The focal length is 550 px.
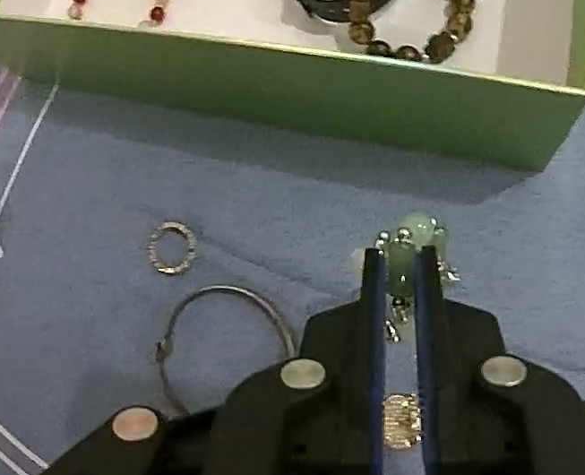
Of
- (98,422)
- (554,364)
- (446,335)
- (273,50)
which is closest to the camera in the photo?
(446,335)

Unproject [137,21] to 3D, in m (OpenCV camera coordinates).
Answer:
(-0.083, -0.105, 0.261)

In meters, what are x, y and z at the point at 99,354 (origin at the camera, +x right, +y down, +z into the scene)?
(-0.087, 0.055, 0.236)

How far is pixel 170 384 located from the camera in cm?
22.6

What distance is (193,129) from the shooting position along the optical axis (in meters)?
0.244

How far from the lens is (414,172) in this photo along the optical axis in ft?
0.710

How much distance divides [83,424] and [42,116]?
0.504 ft

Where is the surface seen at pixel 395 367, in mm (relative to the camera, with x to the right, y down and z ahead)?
(31, 42, 172)

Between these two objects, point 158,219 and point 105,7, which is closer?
point 158,219

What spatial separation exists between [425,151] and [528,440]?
166 millimetres

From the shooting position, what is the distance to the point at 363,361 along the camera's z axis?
8.8 cm

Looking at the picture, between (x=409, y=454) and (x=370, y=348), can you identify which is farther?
(x=409, y=454)

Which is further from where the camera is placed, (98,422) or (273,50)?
(98,422)

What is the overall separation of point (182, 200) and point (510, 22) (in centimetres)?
16.4

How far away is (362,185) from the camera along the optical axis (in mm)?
221

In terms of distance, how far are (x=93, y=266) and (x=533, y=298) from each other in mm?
188

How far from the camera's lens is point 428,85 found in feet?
0.512

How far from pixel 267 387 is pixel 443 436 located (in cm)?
2.7

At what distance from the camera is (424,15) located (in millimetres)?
225

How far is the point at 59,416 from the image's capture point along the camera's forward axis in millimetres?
236

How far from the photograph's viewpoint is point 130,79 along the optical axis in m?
0.224

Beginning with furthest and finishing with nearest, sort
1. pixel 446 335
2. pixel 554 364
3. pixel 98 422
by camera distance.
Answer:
pixel 98 422, pixel 554 364, pixel 446 335

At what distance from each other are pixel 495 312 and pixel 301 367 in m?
0.136
